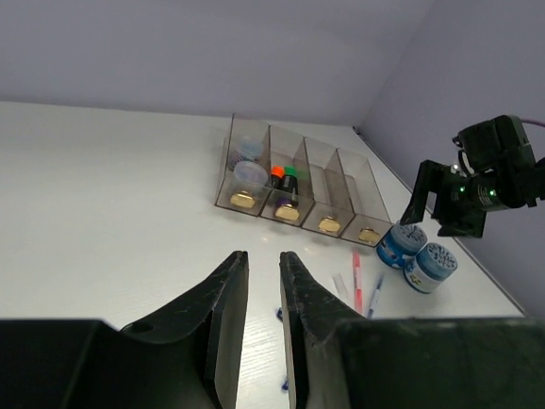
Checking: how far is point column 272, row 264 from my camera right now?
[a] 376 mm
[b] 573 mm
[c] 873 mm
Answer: [b] 573 mm
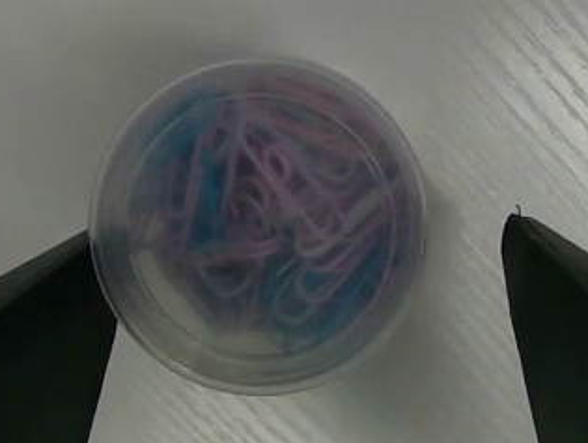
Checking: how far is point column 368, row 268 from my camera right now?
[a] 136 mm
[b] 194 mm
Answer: [a] 136 mm
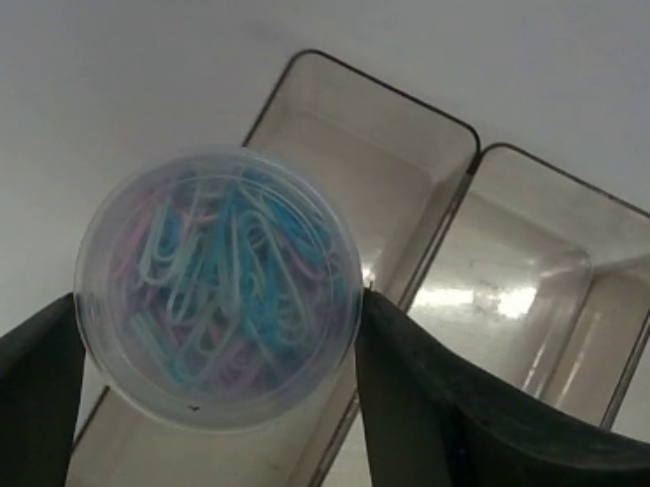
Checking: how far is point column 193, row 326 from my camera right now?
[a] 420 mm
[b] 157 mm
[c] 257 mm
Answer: [b] 157 mm
